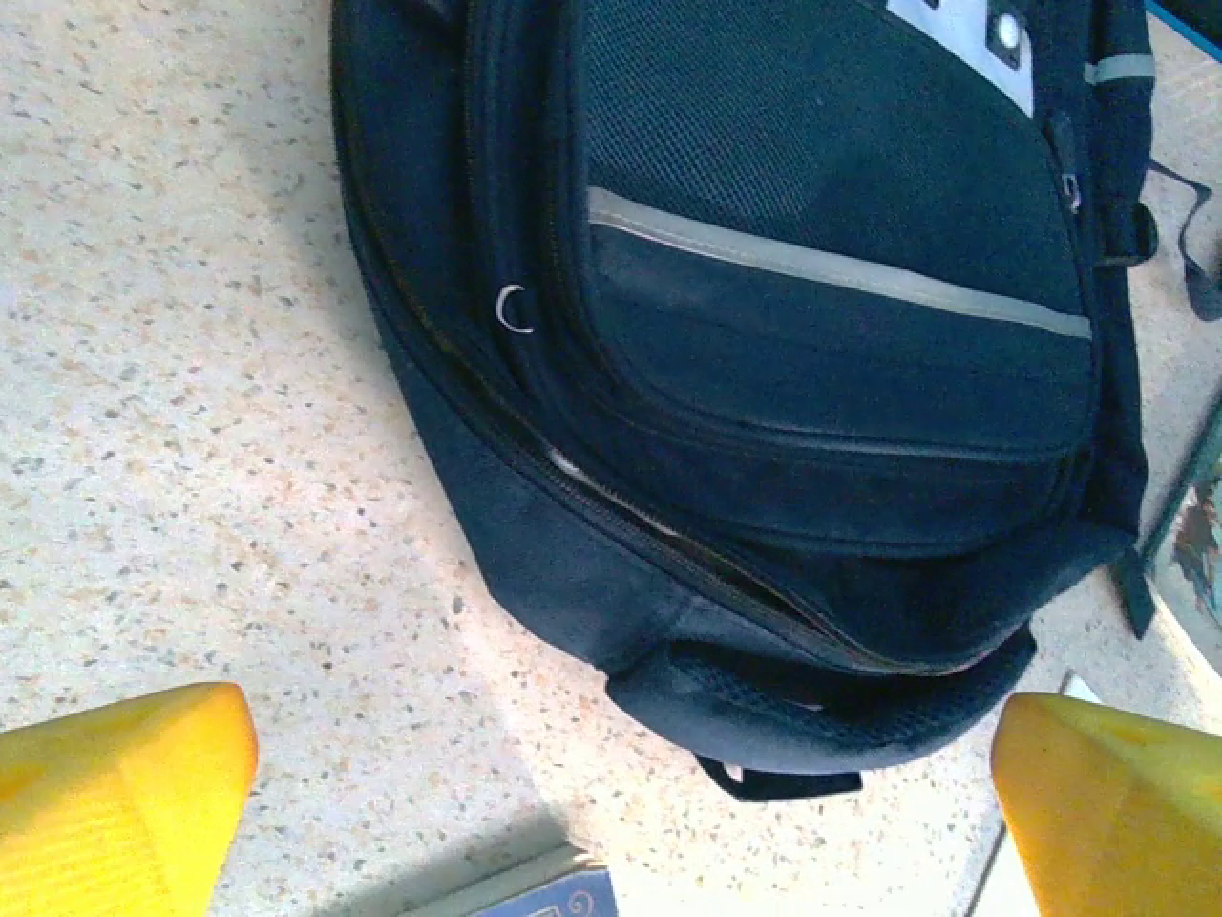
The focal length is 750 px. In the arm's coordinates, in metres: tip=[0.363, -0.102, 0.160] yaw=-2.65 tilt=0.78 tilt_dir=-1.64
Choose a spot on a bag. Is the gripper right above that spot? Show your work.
Bag: at (802, 365)
Spot straight below the gripper: (397, 641)
Error right in the image ≈ 0.103 m
Error up in the image ≈ 0.082 m
Image right, in the arm's axes = (cos(yaw), sin(yaw)) = (cos(-2.65), sin(-2.65)) = (-0.882, -0.472)
Image up, in the arm's axes = (-sin(yaw), cos(yaw)) = (0.472, -0.882)
Move = error right × image right + error up × image up = 0.103 × (-0.882, -0.472) + 0.082 × (0.472, -0.882) = (-0.052, -0.121) m
Target = tip + move = (0.363, -0.102) + (-0.052, -0.121) = (0.311, -0.223) m
Distance to move = √((-0.052)² + (-0.121)²) = 0.132 m
Lined up (within 0.02 m)? 0.132 ≥ 0.02, so no
